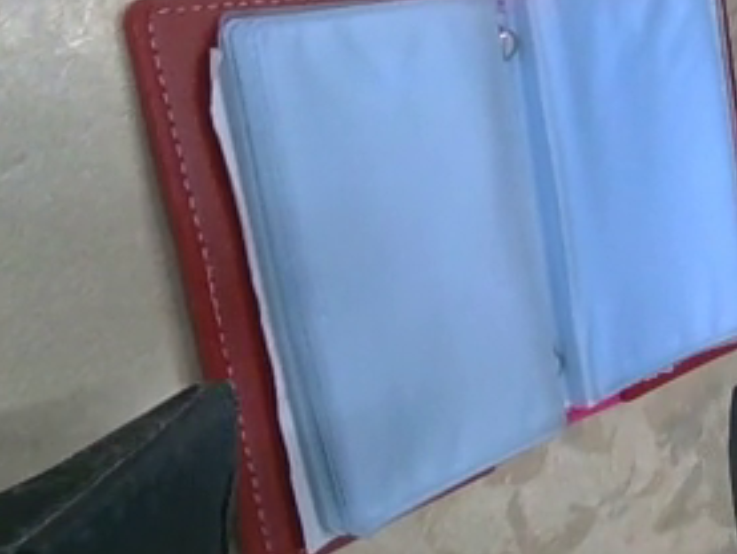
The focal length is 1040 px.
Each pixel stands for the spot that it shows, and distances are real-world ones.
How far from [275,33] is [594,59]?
8.1cm

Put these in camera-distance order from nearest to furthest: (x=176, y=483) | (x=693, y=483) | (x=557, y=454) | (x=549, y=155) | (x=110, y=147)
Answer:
(x=176, y=483), (x=110, y=147), (x=549, y=155), (x=557, y=454), (x=693, y=483)

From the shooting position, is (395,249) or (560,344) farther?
(560,344)

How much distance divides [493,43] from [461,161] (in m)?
0.025

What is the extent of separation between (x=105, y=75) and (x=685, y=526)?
0.187 metres

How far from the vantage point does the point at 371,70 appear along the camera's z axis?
190mm

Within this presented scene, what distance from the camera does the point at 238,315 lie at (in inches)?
7.25

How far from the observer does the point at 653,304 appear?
0.795ft

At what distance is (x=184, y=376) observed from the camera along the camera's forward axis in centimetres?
18.6

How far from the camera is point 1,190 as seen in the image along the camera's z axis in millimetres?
167

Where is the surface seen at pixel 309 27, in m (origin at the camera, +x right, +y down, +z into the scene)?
(-0.010, -0.043, 0.183)

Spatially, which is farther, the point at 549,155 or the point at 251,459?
the point at 549,155

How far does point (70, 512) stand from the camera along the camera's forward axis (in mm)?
101

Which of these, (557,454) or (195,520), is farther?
(557,454)

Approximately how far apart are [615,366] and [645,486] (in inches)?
1.67

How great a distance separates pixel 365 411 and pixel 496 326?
0.034 m

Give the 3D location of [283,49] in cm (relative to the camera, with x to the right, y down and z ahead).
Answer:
(-1.4, -3.9, 18.1)

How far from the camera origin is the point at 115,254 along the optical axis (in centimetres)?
17.7

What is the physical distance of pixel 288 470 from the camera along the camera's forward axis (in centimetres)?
19.0

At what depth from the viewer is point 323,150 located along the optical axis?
187mm

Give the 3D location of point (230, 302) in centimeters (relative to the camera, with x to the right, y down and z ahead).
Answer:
(-2.3, 0.4, 18.3)

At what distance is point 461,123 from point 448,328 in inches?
1.58

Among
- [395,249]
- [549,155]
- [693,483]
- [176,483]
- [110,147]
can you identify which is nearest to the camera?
[176,483]
